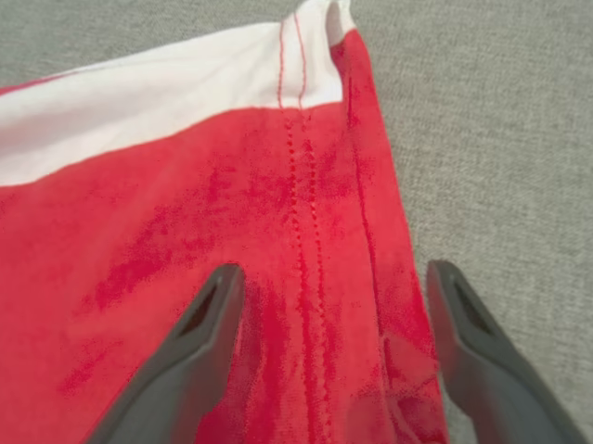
> Give me the range from the camera to the spot at pixel (442, 61). A rough figure will do. Write numbers in words.
Fourteen centimetres.
> Can you tell me whether the spot at pixel (145, 85) or the spot at pixel (406, 297) is closer to the camera?
The spot at pixel (406, 297).
> How far off is the spot at pixel (393, 442) from whoever took this picture? A rough figure will do. Write numbers in words.
Nine centimetres.
> Give me the depth of the spot at pixel (74, 386). A rough figure will do. Write numbers in words.
Eleven centimetres.
> distance from camera to the spot at pixel (491, 101)? A rough figure will do. Write numbers in words.
Thirteen centimetres.
> Compute the depth of the spot at pixel (63, 251) in camera coordinates. A rough figure will do. Write numbers in words.
Thirteen centimetres.
> Compute the norm of the vector from the spot at pixel (491, 101) to the spot at pixel (74, 386). A rough figure will do. Write numbers in words.
Thirteen centimetres.
